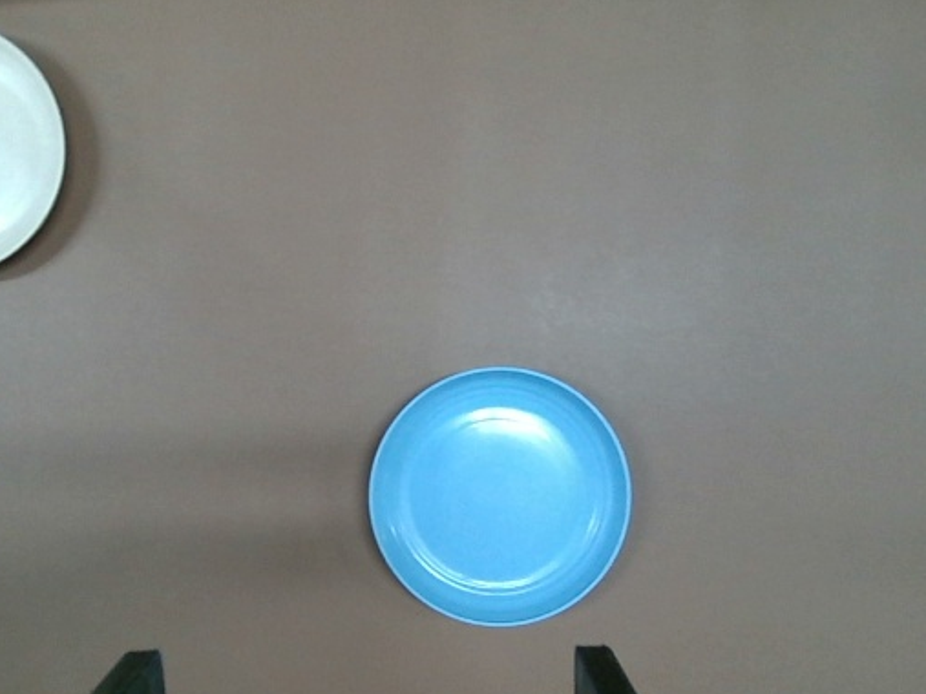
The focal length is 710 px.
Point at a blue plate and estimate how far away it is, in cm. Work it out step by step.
Position in the image: (501, 472)
Edge pixels: (369, 497), (631, 497)
Apparent size = 631 - 369 = 262 px
Actual size ≈ 19.7 cm
Distance = focal length * actual size / apparent size = 710 * 19.7 / 262 = 53.4 cm
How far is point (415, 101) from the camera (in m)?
0.551
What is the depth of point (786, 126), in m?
0.541
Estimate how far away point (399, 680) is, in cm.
56.5
